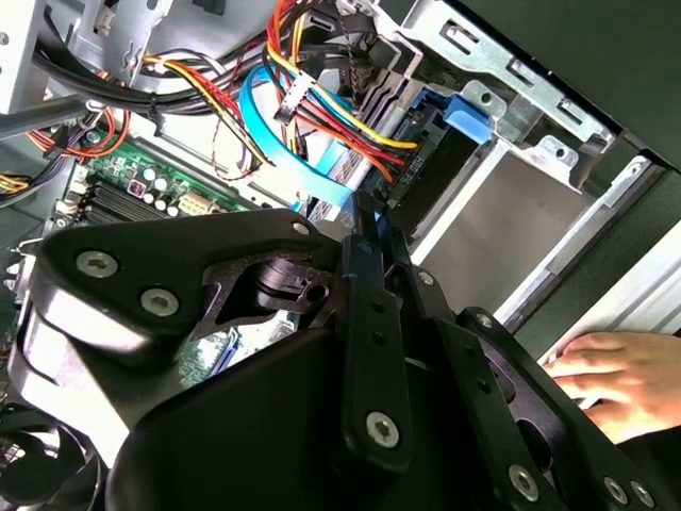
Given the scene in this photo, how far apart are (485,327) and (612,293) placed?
0.327 m

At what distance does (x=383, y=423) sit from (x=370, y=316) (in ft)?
0.090

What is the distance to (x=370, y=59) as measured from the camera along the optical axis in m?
0.240

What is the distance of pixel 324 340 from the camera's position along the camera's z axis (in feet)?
0.293

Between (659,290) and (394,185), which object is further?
(659,290)

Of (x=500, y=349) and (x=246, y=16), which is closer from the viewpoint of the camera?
(x=500, y=349)

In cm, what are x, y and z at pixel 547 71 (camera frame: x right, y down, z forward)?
(6.6, -5.7, 13.2)

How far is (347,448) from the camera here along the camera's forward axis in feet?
0.203

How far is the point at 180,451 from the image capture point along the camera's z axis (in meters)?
0.057

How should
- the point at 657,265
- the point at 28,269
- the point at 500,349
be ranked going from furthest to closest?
1. the point at 657,265
2. the point at 28,269
3. the point at 500,349

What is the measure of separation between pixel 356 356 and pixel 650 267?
1.272ft

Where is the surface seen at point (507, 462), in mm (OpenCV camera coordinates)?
(28, 35, 69)

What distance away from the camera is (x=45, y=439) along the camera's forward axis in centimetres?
31.7

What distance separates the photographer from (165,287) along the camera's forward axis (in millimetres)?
75

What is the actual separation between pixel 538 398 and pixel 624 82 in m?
0.101

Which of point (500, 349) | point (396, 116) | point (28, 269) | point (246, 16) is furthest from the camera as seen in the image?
point (28, 269)

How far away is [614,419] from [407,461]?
0.397m

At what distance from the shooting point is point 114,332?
0.218ft

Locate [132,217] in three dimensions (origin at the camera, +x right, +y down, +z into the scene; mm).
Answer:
(-149, -26, 302)

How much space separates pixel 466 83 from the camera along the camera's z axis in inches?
5.60

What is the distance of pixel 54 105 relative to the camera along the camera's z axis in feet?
0.752

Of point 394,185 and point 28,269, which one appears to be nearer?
point 394,185

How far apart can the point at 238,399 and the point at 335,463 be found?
0.018 metres
